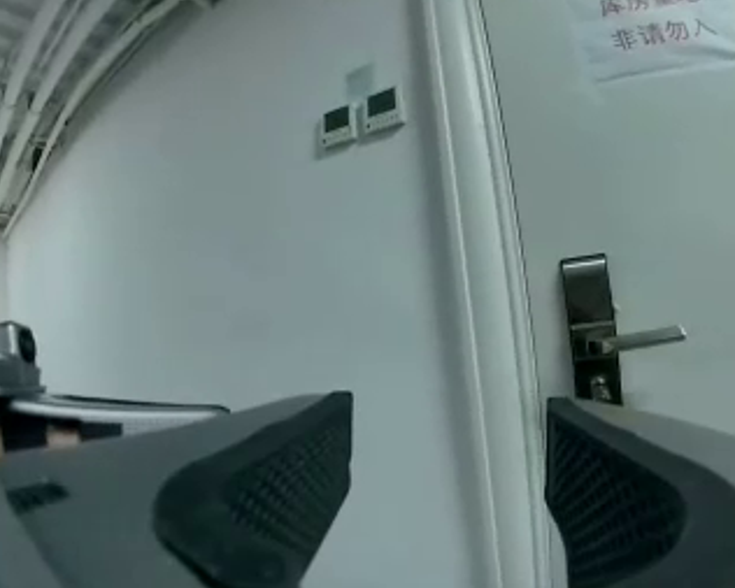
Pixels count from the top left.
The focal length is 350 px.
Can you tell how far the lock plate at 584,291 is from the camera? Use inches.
About 17.6 inches.

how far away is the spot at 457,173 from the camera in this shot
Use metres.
About 0.530 metres.

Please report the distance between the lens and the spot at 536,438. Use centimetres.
About 50.9 centimetres.

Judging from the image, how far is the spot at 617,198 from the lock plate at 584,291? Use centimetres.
About 15.1 centimetres.

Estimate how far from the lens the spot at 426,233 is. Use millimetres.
About 590 millimetres.

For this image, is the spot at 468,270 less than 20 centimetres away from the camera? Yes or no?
No.

